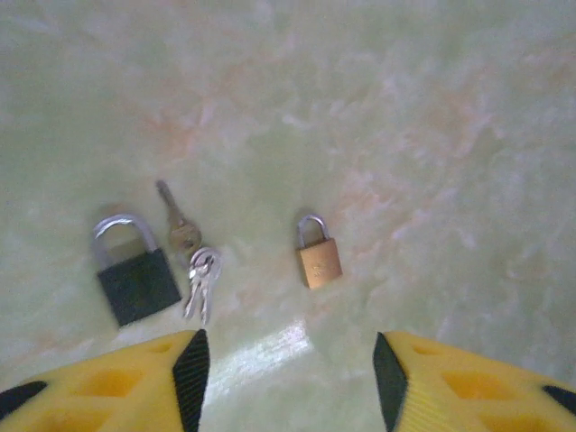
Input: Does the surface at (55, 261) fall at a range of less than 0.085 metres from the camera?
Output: No
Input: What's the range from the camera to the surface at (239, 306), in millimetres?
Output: 200 millimetres
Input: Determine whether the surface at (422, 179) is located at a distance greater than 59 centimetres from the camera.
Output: No
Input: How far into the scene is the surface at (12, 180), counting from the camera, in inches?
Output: 6.0 inches
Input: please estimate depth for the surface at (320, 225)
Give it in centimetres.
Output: 22.0 centimetres
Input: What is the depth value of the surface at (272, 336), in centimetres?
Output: 21.0 centimetres
